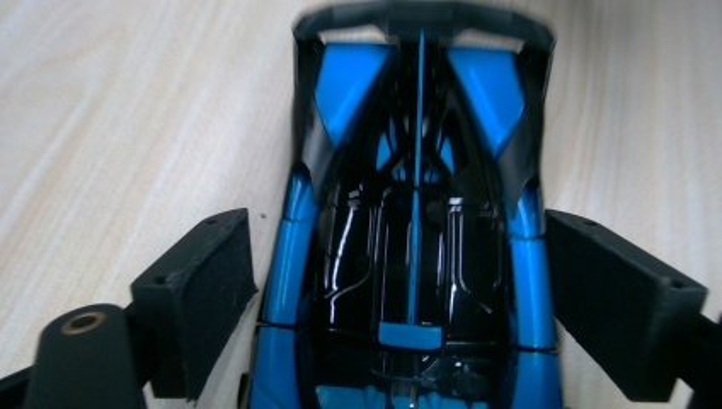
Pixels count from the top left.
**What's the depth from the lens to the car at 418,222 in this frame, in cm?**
7.6

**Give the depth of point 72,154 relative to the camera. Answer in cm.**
12.5

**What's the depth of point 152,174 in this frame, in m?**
0.121

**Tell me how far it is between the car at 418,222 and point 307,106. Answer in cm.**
3.5

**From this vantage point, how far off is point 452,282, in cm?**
7.3

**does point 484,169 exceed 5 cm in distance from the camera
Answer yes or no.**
Yes

